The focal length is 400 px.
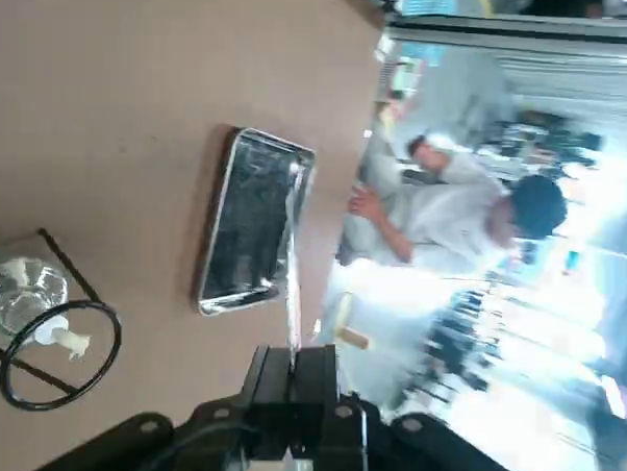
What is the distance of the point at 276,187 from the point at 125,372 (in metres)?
0.333

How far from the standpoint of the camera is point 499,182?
5.038 ft

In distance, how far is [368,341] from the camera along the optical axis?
3.270 meters

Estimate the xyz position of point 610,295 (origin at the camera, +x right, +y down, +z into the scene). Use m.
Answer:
(3.797, 0.765, 5.011)

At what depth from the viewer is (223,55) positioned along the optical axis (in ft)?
1.569

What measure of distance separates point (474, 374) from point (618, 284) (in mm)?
2187

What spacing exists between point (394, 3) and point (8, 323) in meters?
0.750

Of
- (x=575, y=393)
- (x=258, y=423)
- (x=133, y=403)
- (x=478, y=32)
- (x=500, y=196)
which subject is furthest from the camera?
(x=575, y=393)

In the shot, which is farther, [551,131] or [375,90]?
[551,131]

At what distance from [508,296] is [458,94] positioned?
10.094ft

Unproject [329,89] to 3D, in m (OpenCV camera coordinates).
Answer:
(0.028, -0.249, 0.685)

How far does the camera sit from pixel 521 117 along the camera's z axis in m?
5.503

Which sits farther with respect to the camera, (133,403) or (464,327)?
(464,327)

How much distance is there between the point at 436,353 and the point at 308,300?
17.552ft

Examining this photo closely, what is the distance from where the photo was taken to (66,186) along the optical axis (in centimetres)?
37.1

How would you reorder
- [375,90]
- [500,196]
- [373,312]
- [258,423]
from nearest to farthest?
[258,423], [375,90], [500,196], [373,312]

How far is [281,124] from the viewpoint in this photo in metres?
0.606

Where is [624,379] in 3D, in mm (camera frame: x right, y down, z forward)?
(3924, 1822, 4939)

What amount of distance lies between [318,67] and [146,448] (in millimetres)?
633

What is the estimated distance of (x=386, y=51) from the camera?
816mm

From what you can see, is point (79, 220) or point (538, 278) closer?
point (79, 220)

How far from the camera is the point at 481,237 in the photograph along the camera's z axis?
1.448 m

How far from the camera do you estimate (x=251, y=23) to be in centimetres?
49.9
